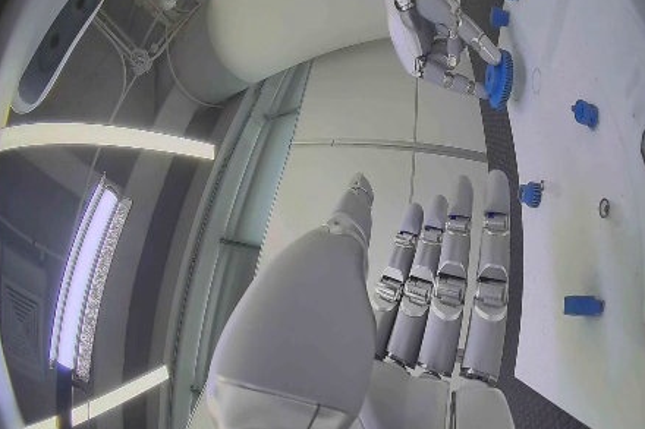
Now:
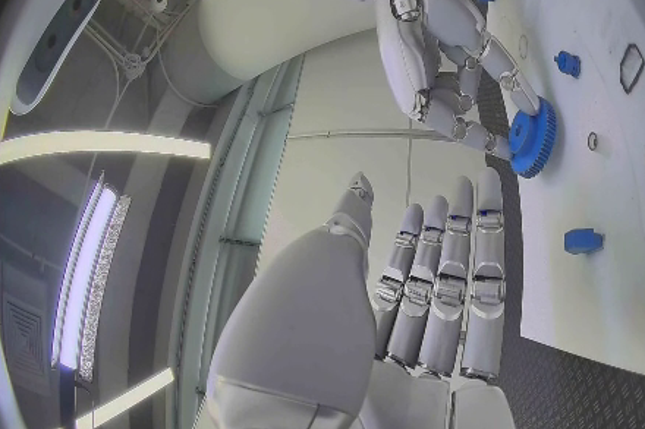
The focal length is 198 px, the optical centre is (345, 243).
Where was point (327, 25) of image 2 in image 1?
[335, 33]
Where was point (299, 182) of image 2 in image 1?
[302, 188]
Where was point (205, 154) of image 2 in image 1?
[209, 154]
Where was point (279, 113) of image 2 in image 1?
[284, 117]
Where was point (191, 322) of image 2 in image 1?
[189, 321]
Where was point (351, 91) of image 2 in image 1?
[356, 100]
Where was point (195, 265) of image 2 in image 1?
[195, 264]
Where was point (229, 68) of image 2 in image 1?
[236, 69]
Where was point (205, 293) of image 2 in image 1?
[204, 292]
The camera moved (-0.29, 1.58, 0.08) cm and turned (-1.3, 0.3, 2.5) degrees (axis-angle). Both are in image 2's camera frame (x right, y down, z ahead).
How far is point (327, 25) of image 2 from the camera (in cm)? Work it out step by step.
In image 1: (335, 33)
Lens distortion: too large to triangulate
Estimated depth ~ 91.9 cm
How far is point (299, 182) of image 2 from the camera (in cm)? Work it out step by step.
In image 1: (302, 188)
Lens distortion: too large to triangulate
Estimated depth ~ 112.8 cm
